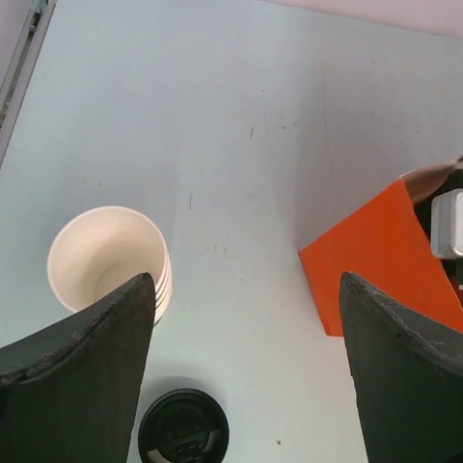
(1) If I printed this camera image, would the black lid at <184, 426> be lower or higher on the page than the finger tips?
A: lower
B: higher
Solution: A: lower
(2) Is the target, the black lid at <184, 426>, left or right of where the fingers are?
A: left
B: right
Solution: A: left
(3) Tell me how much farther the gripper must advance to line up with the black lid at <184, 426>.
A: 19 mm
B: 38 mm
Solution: B: 38 mm
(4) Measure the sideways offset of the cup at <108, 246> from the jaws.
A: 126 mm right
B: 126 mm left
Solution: B: 126 mm left
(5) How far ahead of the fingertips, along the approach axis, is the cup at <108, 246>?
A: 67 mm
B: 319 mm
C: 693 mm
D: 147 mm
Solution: D: 147 mm
